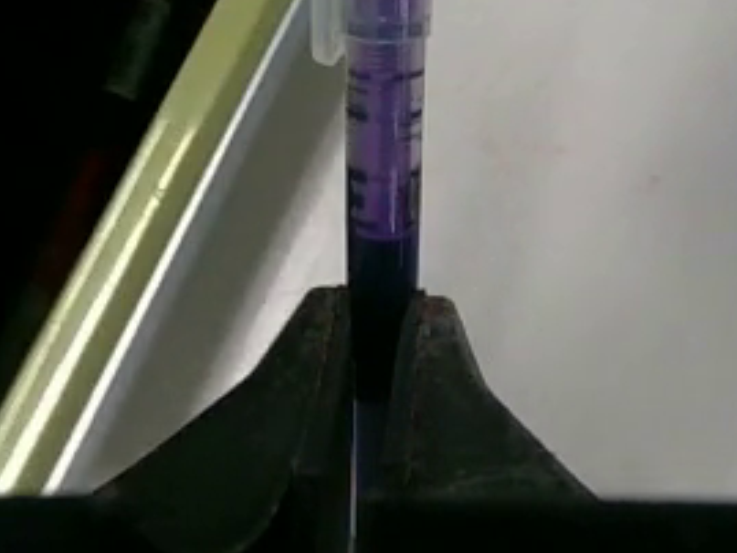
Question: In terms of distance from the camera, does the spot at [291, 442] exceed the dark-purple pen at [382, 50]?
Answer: no

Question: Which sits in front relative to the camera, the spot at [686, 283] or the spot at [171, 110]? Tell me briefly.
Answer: The spot at [171, 110] is nearer.

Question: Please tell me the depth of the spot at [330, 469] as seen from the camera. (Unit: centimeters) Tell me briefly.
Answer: Depth: 11 cm.

